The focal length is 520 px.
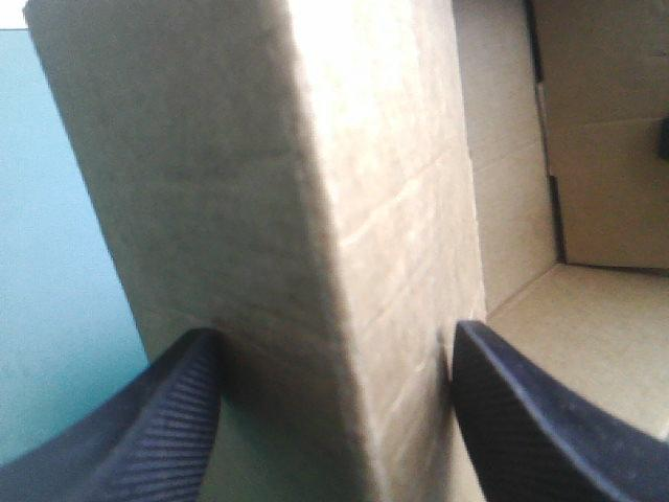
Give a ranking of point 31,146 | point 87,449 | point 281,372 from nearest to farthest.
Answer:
point 87,449
point 281,372
point 31,146

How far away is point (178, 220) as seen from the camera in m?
0.115

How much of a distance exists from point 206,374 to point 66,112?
0.281 feet

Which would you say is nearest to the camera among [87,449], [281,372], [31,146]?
[87,449]

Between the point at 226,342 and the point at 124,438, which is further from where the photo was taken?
the point at 226,342

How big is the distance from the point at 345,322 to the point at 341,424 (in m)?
0.020

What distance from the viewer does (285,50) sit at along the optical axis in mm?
76

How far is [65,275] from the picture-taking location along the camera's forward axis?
37.6 centimetres

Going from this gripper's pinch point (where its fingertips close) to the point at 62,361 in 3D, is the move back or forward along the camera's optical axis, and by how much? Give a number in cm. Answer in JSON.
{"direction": "forward", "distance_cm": 23.0}

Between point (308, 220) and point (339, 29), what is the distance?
32 millimetres

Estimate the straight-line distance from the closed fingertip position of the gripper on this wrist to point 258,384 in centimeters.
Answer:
1.9

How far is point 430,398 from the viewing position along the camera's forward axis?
0.383 feet

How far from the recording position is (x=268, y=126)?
82mm

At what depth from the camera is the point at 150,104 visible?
4.22 inches

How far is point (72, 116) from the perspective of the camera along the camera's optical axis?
14.1 centimetres

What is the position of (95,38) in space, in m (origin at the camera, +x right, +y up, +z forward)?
(-0.052, 0.042, 0.116)

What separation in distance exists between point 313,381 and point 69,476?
4.2 cm

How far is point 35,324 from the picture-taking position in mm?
353

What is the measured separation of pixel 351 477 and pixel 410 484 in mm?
16

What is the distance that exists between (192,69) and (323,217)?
0.120 ft

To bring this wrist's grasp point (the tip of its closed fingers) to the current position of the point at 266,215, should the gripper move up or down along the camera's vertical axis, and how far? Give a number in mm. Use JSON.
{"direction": "up", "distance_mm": 33}

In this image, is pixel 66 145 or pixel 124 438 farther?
pixel 66 145

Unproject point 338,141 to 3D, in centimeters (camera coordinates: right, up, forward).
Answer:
(0.1, 1.4, 8.4)

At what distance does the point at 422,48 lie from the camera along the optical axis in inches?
4.92

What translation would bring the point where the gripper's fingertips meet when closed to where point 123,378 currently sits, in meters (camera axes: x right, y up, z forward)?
(-0.145, -0.075, 0.243)

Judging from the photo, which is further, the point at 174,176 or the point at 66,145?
the point at 66,145

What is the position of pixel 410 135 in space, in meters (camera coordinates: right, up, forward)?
(0.018, 0.020, 0.114)
